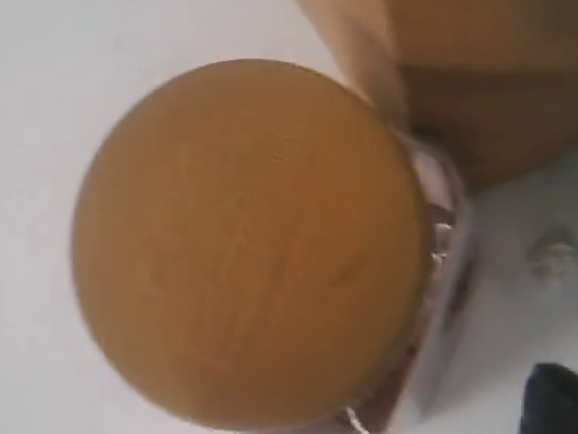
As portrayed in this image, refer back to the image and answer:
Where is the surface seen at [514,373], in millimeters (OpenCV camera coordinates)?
(92, 64, 305)

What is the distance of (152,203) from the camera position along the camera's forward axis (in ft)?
0.581

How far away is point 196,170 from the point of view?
0.176 m

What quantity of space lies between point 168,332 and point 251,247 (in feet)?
0.093

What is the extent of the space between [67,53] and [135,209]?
0.865 feet

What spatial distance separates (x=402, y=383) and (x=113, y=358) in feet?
0.235

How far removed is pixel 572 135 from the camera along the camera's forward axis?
0.942 ft

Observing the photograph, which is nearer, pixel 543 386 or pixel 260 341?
pixel 543 386

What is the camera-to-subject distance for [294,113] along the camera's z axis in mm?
175

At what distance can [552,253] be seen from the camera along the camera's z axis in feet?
1.019

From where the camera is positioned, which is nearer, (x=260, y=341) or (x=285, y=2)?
(x=260, y=341)

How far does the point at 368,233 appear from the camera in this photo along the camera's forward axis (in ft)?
0.533

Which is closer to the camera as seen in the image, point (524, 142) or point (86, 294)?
point (86, 294)

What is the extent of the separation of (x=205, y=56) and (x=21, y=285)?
0.517ft

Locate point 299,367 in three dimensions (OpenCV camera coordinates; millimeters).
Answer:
(2, 33, 159)

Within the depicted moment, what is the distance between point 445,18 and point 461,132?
0.077m

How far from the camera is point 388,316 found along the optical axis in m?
0.158

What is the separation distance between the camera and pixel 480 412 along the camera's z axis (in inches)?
12.01

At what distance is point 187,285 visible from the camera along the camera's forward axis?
0.556 ft

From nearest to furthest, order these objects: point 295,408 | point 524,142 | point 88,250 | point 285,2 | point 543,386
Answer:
point 543,386, point 295,408, point 88,250, point 524,142, point 285,2

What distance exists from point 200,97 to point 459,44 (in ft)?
0.213

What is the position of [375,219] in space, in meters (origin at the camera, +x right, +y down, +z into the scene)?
(0.019, 0.001, 0.163)

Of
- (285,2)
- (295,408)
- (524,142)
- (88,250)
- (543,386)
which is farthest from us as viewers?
(285,2)
